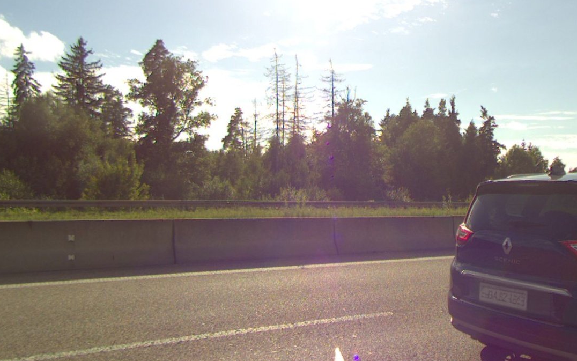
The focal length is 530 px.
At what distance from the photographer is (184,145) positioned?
67498mm

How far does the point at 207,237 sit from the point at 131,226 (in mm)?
1430

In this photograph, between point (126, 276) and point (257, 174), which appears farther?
point (257, 174)

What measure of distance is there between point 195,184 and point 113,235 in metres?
62.9

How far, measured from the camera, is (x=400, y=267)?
2.50 meters

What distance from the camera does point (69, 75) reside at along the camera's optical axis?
270 ft

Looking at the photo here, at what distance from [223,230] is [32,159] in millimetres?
56717

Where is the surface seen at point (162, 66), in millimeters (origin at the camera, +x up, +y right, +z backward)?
(14288, -16275, -70894)

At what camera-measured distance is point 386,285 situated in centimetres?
246

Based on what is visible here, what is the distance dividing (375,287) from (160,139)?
226ft

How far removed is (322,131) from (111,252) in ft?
234

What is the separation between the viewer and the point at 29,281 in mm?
7968

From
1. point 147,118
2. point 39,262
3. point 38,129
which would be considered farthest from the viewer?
point 147,118

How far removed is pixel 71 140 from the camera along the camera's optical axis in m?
64.0

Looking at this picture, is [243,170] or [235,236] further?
[243,170]

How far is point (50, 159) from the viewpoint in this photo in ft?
201

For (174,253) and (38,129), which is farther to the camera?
(38,129)

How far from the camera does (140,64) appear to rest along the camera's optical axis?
7038 cm

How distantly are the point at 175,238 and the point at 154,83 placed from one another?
59834 mm

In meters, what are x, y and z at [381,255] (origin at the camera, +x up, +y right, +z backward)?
(-0.35, 0.46, -2.55)

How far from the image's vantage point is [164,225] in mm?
10074

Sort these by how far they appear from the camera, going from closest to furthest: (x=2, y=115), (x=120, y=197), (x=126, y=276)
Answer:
(x=126, y=276), (x=120, y=197), (x=2, y=115)

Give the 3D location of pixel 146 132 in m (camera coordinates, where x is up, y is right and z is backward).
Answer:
(5.67, -17.55, -67.51)
